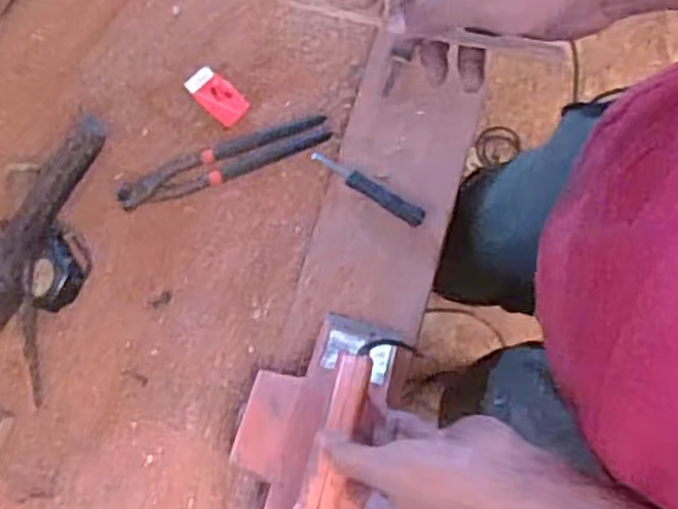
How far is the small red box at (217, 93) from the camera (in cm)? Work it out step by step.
Endpoints: (194, 73), (241, 120)
Real size ≈ 6.8 cm
Size in pixels = √((241 - 194)² + (120 - 73)²) = 66 px
Focal length ≈ 740 px
Depth = focal length × real size / size in pixels = 740 × 6.8 / 66 = 76.2 cm
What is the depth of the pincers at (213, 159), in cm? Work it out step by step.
Endpoints: (117, 200), (329, 124)
Real size ≈ 23.1 cm
Size in pixels = √((329 - 117)² + (200 - 124)²) = 225 px
Depth = focal length × real size / size in pixels = 740 × 23.1 / 225 = 76.0 cm
